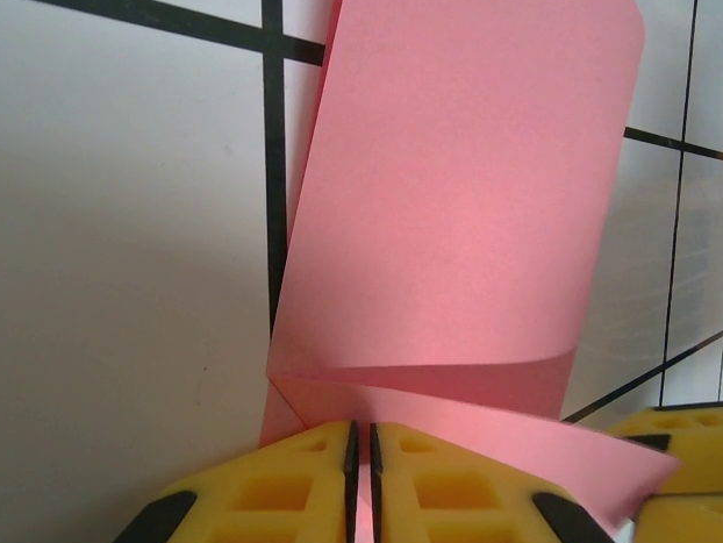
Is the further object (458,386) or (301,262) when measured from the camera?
(458,386)

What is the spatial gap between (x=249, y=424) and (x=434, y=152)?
68mm

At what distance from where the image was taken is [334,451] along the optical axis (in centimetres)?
7.6

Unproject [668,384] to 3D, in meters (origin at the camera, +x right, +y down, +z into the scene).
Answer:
(0.148, 0.054, 0.220)

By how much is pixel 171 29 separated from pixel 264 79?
0.016 meters

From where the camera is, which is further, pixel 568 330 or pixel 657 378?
pixel 657 378

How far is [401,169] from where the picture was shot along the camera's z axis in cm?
9.7

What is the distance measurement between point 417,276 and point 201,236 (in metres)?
0.049

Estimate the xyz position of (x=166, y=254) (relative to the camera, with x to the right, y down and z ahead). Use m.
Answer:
(-0.030, -0.003, 0.070)

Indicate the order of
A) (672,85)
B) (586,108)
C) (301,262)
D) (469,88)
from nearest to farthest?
(301,262), (469,88), (586,108), (672,85)

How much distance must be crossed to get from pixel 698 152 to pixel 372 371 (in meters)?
0.208

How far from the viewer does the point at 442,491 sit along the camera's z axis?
0.234 ft

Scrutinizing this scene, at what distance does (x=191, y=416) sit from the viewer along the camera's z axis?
75mm

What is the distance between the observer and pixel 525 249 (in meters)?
0.127

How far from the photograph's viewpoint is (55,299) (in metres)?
0.061

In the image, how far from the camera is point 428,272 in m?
0.105

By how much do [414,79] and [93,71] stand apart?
61 millimetres

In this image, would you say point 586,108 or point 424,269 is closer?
point 424,269

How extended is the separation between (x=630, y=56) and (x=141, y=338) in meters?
0.177

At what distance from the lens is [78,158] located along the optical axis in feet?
0.202

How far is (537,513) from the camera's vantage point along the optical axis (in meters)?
0.059

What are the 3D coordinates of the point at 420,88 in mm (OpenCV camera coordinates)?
(13, -39, 99)

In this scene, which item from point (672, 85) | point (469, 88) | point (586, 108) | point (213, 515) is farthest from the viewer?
point (672, 85)
